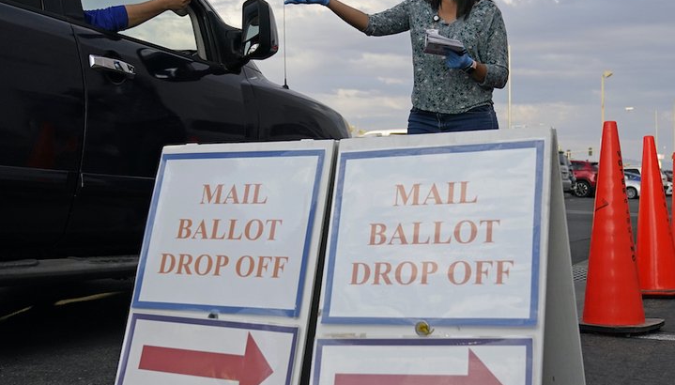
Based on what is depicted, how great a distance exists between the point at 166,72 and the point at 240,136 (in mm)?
601

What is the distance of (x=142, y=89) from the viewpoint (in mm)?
4196

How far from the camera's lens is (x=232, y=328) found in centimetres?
308

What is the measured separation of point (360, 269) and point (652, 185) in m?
3.83

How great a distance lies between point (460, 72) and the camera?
4310 mm

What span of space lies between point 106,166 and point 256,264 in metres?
1.17

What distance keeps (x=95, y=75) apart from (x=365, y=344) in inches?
72.0

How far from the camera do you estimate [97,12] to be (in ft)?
14.1

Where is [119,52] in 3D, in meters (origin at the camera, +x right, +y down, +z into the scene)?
(-0.98, -0.63, 4.12)

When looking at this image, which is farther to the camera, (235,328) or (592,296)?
(592,296)

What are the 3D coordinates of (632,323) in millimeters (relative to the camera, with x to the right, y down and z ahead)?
(1486, 660, 4585)

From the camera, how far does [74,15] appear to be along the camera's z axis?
4023mm

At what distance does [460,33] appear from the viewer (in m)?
4.33

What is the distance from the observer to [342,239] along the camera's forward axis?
310 cm

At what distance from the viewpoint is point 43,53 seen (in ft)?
12.2

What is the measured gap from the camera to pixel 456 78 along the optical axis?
14.2ft

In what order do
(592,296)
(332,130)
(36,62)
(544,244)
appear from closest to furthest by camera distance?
(544,244) → (36,62) → (592,296) → (332,130)

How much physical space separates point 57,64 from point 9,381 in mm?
1282

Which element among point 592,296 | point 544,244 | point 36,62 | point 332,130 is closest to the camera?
point 544,244

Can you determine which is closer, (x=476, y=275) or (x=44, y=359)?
(x=476, y=275)

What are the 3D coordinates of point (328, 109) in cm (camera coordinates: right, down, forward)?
(-6, -52, 569)

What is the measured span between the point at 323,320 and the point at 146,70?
1.82 meters

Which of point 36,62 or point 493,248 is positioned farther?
point 36,62
